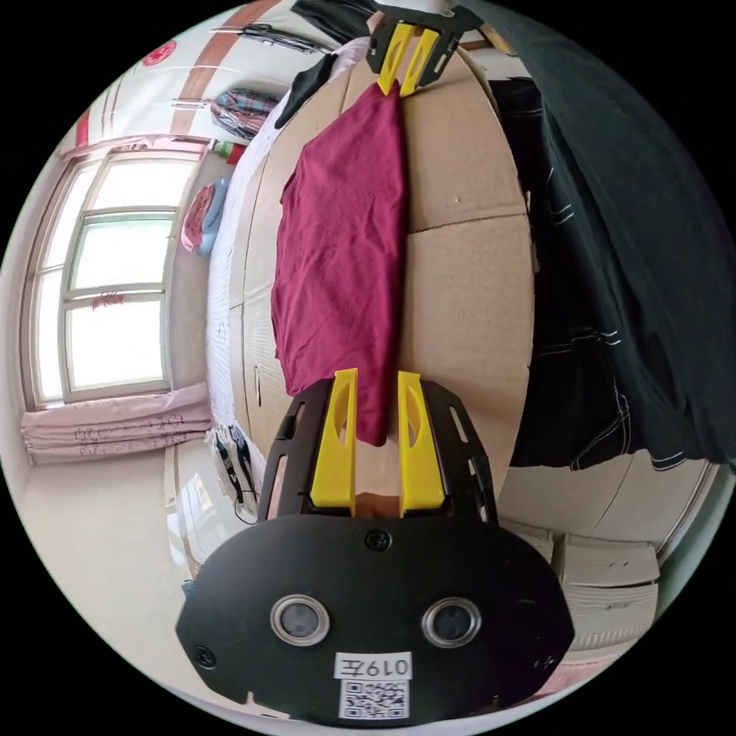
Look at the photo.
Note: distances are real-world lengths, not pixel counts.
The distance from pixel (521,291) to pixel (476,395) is 0.119 metres.
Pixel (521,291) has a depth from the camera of 0.172 metres.
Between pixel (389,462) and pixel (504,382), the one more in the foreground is pixel (504,382).
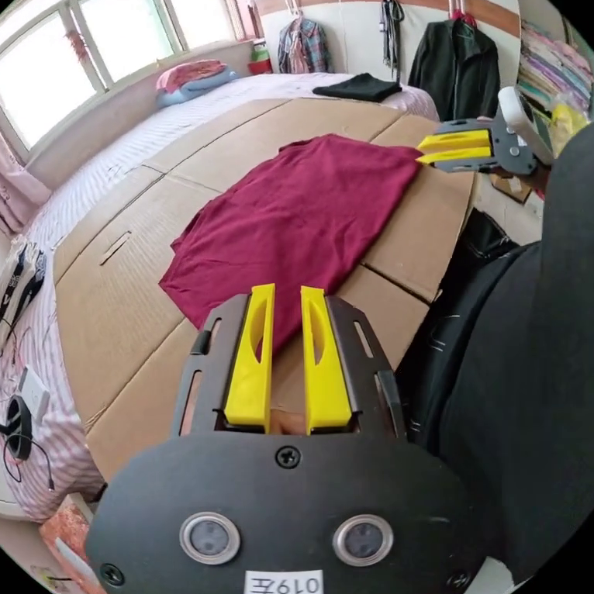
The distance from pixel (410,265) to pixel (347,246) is 0.130 metres.
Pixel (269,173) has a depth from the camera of 0.551 metres.
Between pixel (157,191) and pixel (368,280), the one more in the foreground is pixel (368,280).
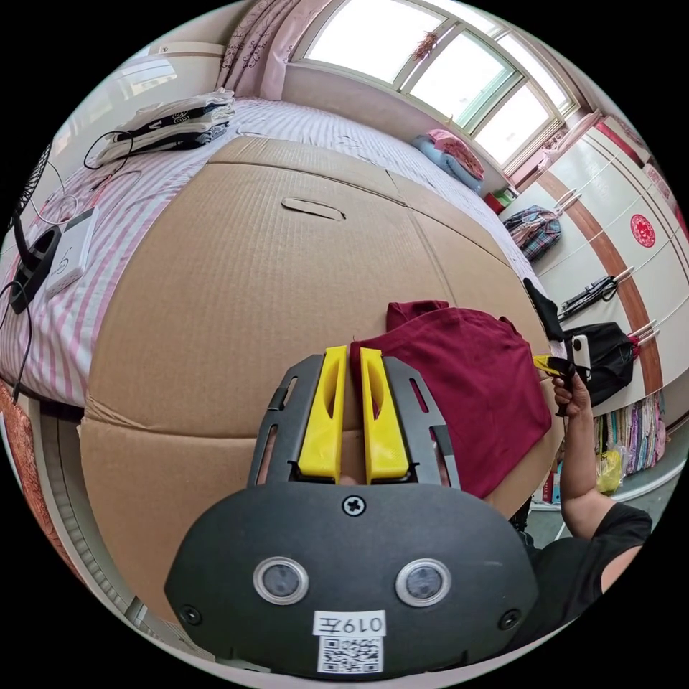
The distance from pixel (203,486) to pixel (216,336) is 0.187 metres.
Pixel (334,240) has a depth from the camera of 0.386 metres.
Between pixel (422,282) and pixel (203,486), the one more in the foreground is pixel (203,486).
